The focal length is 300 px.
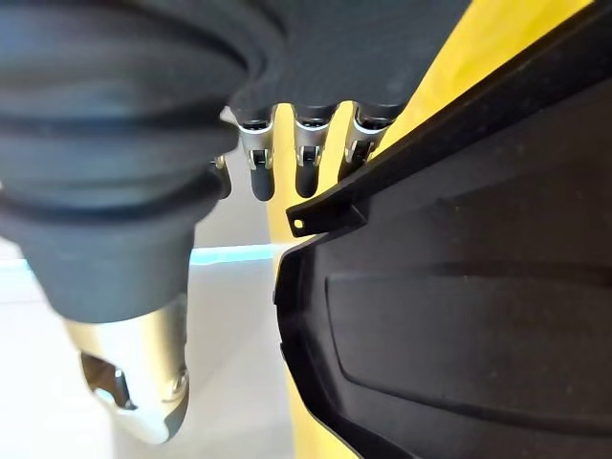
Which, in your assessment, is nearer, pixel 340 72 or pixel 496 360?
pixel 340 72

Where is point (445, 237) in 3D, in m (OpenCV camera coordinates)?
(0.077, -0.003, 0.151)

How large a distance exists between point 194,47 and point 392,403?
0.18 metres

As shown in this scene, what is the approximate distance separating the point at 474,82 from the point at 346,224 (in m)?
0.12

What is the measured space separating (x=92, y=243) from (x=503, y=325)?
0.14m

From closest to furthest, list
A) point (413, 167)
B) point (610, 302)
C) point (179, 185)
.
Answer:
point (179, 185)
point (610, 302)
point (413, 167)

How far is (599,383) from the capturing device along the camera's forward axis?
0.10 metres

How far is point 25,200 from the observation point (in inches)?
2.18

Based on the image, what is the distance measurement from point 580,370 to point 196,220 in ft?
0.43

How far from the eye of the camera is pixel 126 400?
0.411 ft

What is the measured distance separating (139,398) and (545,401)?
0.514 ft

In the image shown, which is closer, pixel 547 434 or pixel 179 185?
pixel 179 185

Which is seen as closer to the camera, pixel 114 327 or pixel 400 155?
pixel 114 327

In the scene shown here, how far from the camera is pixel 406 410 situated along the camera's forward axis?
0.526 ft

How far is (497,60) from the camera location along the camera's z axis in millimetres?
168

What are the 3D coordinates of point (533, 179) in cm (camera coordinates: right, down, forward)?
(9.6, -2.6, 12.0)

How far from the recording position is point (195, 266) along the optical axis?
0.69 m

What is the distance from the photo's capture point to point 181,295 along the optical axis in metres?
0.10

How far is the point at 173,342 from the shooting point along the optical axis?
0.11m

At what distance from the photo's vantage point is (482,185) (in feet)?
0.45

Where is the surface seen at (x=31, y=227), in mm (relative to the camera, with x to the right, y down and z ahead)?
(-48, -3, 56)

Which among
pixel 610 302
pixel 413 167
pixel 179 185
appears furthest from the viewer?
pixel 413 167

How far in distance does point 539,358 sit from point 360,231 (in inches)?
4.04
